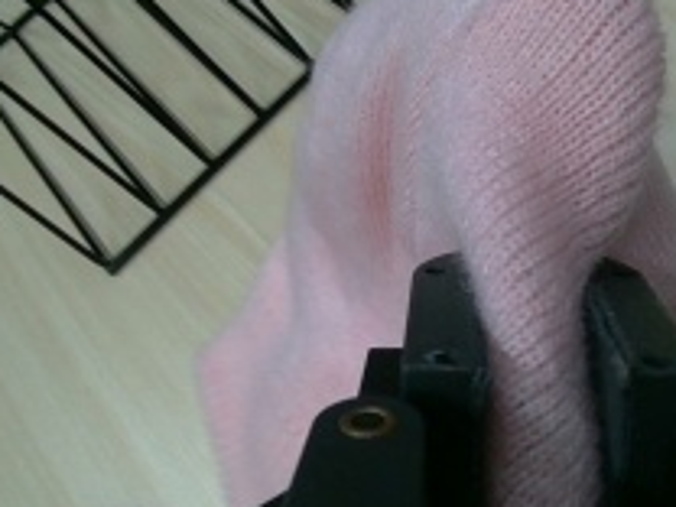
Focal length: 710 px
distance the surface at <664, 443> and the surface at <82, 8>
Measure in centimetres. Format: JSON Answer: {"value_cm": 41.9}
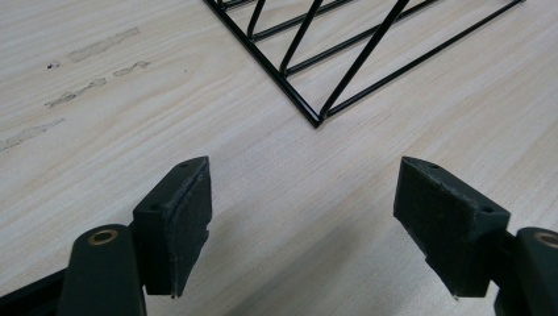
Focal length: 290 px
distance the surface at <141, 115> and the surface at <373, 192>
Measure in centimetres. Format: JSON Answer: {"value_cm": 11.6}
